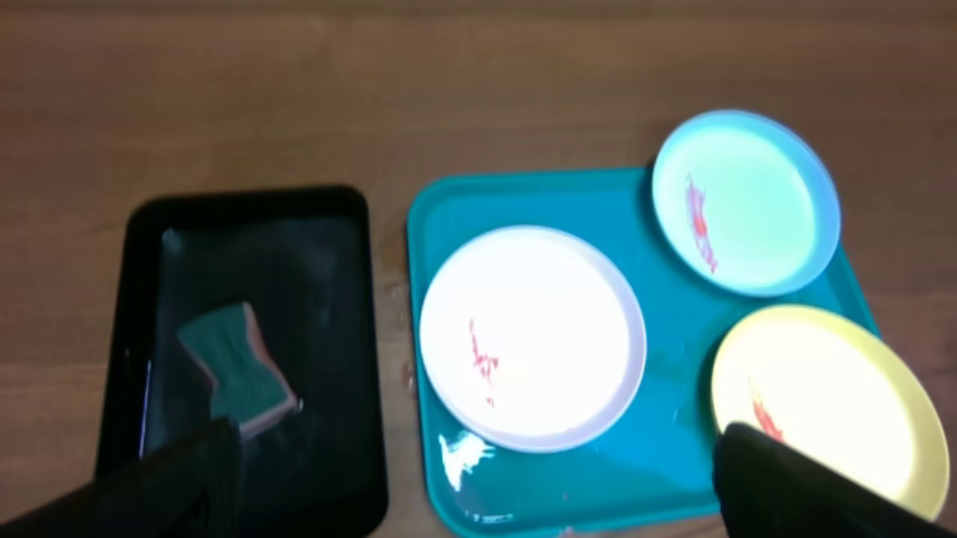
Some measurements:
farther item, the white plate at (530, 323) vs the sponge:
the white plate
the white plate at (530, 323)_width:
19 cm
the white plate at (530, 323) / the sponge at (220, 338) distance:
24 cm
